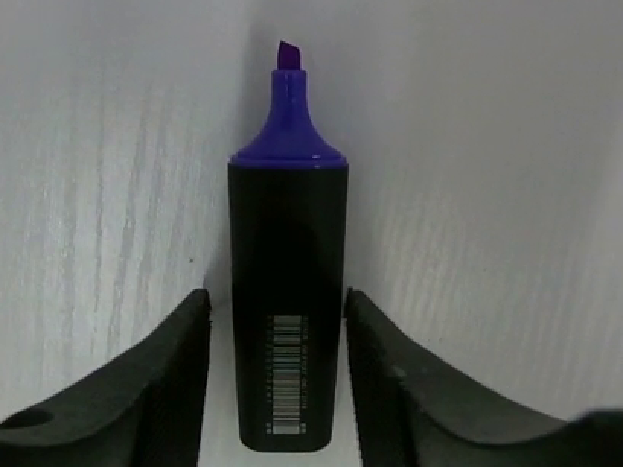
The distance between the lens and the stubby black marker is 12.8 cm.
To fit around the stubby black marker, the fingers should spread 2.6 cm.
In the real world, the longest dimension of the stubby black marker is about 9.9 cm.
